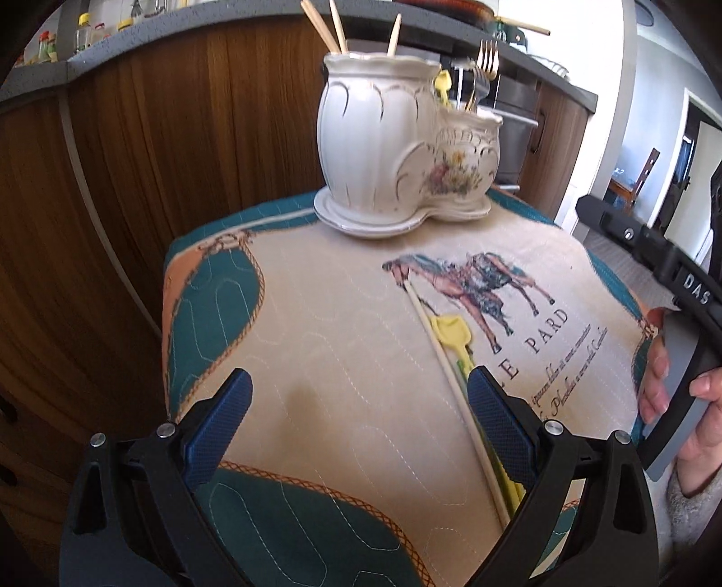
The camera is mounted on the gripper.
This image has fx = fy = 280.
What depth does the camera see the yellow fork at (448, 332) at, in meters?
Roughly 0.169 m from the viewpoint.
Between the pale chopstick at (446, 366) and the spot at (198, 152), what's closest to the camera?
The pale chopstick at (446, 366) is nearer the lens.
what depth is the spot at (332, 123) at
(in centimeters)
Approximately 16.0 cm.
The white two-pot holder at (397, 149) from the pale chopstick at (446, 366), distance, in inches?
Around 5.5 in, point to point.
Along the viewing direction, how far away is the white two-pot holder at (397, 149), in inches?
6.4 in.
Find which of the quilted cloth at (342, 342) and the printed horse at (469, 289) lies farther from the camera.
It's the printed horse.
